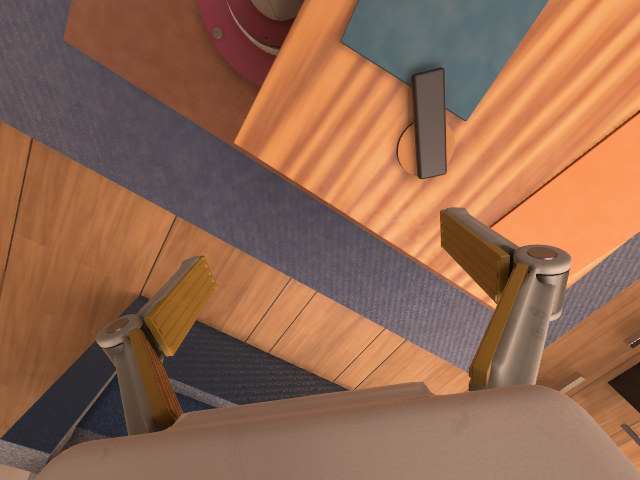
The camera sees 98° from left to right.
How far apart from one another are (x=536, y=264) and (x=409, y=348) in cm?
143.1

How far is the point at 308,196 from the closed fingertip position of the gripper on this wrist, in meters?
0.878

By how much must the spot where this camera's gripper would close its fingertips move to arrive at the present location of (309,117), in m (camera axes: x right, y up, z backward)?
(-0.019, 0.219, -0.309)

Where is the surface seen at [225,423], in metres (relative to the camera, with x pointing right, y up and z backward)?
(-0.018, -0.035, -0.053)

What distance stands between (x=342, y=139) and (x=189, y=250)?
0.894 meters

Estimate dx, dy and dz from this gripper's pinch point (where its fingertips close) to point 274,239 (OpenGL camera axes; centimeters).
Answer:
(-18.3, 0.8, -93.5)

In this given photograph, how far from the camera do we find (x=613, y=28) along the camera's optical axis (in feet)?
1.406

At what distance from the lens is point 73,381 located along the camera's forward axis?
0.862m

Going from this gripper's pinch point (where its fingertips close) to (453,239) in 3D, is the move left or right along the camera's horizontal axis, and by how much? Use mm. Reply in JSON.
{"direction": "right", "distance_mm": 70}

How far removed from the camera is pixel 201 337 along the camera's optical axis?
4.065 feet

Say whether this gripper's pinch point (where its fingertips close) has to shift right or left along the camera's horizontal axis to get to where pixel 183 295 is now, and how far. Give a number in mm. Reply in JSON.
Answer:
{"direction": "left", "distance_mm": 73}

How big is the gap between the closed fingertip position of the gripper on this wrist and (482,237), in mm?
87

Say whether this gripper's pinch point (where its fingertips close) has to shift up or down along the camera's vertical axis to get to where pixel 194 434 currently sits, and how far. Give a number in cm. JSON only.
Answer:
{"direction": "down", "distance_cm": 2.9}

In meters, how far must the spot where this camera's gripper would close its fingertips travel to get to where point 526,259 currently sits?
0.103

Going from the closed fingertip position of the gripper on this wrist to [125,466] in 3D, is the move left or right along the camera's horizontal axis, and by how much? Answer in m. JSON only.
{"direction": "left", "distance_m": 0.034}

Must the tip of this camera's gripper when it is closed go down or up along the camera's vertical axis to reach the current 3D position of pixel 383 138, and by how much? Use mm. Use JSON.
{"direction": "up", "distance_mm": 188}

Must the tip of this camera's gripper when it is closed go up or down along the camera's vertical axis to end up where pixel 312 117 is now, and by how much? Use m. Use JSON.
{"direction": "up", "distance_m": 0.219}

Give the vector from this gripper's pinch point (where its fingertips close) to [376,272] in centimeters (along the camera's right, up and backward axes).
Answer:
(23.9, -13.1, -100.2)

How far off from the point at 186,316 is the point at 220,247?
3.436 feet

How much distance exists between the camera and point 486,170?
20.49 inches
